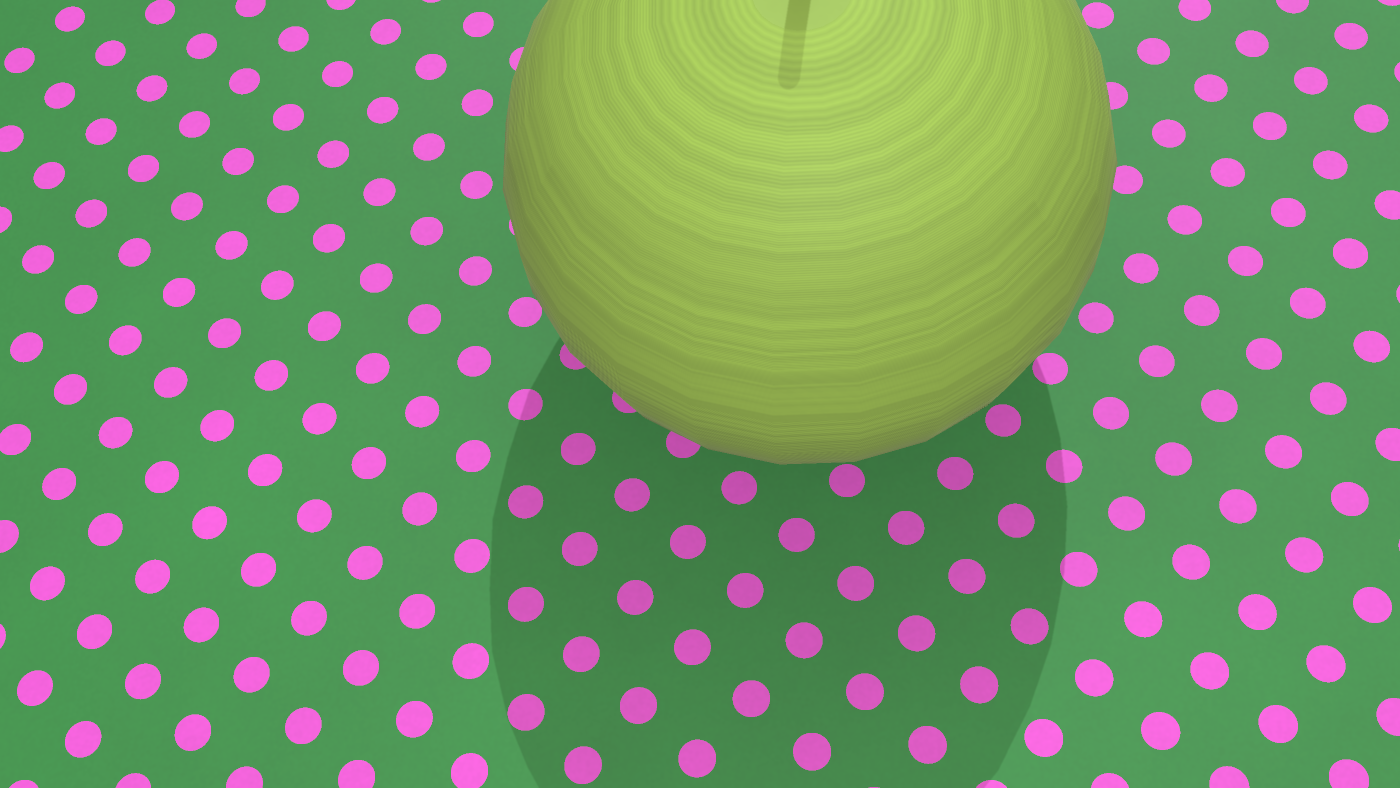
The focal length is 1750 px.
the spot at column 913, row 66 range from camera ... 7.8 inches
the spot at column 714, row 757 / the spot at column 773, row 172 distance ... 3.4 inches
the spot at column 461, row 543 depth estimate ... 10.1 inches
